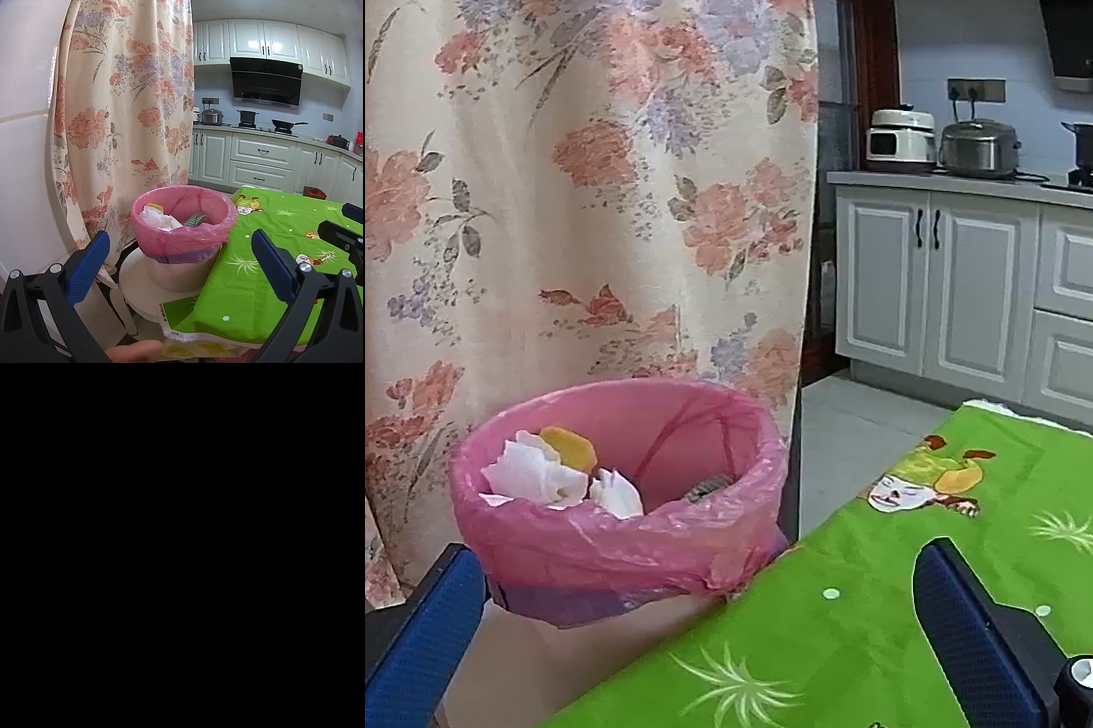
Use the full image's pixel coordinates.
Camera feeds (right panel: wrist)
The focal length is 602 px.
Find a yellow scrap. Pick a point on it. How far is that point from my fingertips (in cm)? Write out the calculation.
Where the fingertips would meet: at (705, 559), depth: about 12.9 cm
Yellow scrap: at (567, 443), depth: about 49.6 cm
Forward = object depth - fingertip depth = 49.6 - 12.9 = 36.7 cm
Right of the fingertips: about -11.2 cm
Down from the fingertips: about 0.5 cm
Distance = sqrt(forward^2 + right^2 + down^2) = sqrt(36.7^2 + (-11.2)^2 + 0.5^2) = 38.4 cm
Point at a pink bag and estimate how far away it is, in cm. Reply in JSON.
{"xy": [617, 540], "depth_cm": 30.9}
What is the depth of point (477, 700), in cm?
44.6
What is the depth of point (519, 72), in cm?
49.8
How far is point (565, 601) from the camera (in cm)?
32.9
